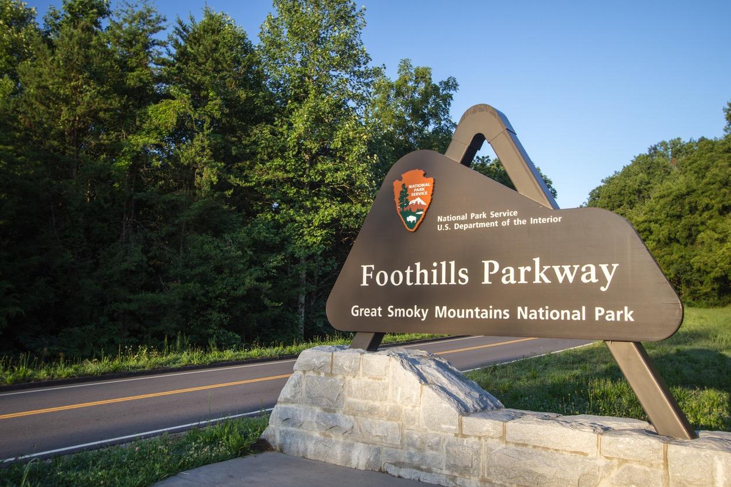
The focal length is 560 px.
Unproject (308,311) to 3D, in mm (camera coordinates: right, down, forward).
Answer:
(-2545, 3010, 24625)

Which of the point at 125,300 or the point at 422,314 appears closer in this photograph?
the point at 422,314

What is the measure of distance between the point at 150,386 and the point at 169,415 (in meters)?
2.97

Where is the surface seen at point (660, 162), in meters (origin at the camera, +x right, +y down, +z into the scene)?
(40.69, -11.13, 76.56)

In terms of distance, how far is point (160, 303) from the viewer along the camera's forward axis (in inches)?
720

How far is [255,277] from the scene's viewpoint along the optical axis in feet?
66.4

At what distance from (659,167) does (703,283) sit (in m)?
34.8

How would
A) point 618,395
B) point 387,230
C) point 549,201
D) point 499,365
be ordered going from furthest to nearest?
point 499,365
point 618,395
point 387,230
point 549,201

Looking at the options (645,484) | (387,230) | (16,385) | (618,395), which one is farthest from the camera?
(16,385)

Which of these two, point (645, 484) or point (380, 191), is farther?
point (380, 191)

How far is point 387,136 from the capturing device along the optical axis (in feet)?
95.2

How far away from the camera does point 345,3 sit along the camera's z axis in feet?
80.3

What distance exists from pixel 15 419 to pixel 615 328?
7924 mm

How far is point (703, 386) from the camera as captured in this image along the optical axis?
9.43 m

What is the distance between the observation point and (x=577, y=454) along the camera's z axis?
12.7ft

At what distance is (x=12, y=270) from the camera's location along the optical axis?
15.6 metres

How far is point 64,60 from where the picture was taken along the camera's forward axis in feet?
62.1

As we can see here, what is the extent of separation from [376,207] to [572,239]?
7.02 feet

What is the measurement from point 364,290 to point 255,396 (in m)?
4.85

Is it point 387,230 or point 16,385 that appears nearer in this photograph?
point 387,230

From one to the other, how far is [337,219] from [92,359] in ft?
37.1

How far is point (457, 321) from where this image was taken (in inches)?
197

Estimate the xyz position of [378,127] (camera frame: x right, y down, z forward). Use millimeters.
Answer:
(604, -5325, 25562)
